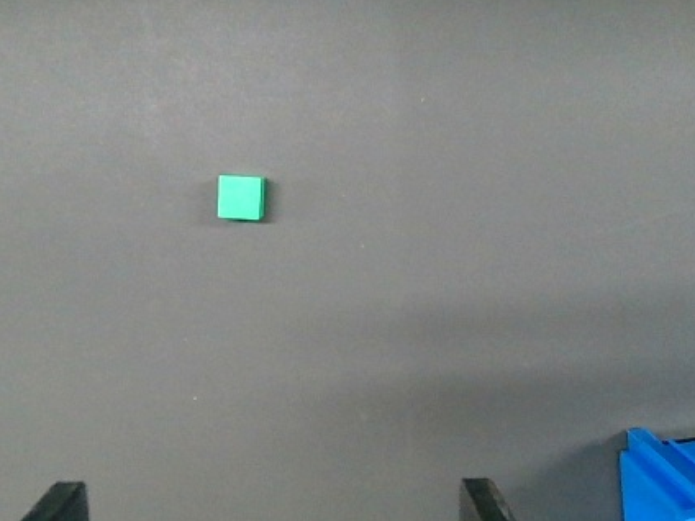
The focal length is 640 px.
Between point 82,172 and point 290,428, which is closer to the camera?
point 82,172

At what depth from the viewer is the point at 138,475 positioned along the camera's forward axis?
1.947 feet

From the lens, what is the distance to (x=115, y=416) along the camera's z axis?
1.920 feet

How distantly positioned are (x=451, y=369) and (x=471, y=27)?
301mm

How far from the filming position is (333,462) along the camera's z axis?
596 millimetres

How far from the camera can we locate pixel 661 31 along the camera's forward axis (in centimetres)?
55.3

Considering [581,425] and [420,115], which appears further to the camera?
[581,425]

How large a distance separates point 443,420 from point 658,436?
0.20 metres

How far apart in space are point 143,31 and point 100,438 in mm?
373

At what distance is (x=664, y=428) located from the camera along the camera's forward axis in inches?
23.61

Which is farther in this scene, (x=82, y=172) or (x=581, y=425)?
(x=581, y=425)

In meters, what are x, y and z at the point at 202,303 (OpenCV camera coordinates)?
(-0.133, 0.040, 0.573)

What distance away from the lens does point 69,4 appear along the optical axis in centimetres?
53.5

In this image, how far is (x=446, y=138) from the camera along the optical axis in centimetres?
56.0

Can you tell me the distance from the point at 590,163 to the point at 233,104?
1.034ft

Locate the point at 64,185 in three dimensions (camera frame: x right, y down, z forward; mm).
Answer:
(-252, -66, 556)

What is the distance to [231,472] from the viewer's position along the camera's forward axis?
59.6cm

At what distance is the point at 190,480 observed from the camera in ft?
1.95

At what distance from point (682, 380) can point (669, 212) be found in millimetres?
157

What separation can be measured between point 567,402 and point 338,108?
340mm

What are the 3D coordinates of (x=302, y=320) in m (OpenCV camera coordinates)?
(-0.042, 0.055, 0.578)
